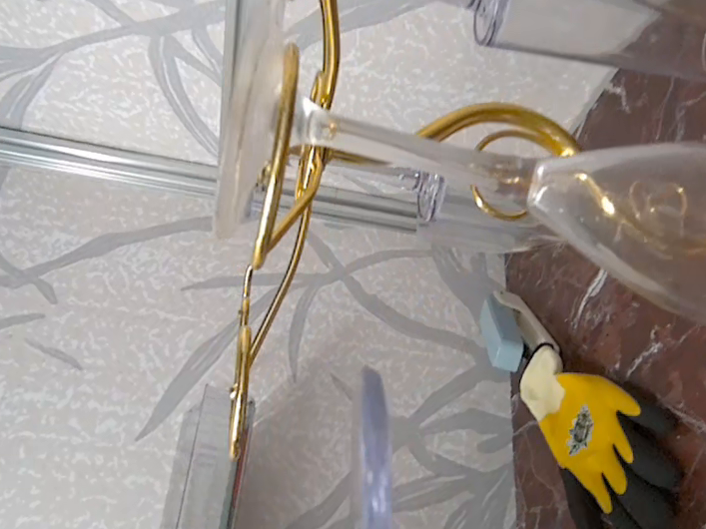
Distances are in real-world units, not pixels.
Measured point to point, the spot at x=520, y=302 and the spot at x=311, y=404 are 28.8 cm apart.
Measured point to point, the spot at x=45, y=9 and the spot at x=405, y=393 are 58.9 cm apart.
Measured point to point, the spot at x=356, y=258 and the spot at x=551, y=512 are 41.6 cm apart.
The spot at x=551, y=512 has a depth from the camera of 68.3 cm.
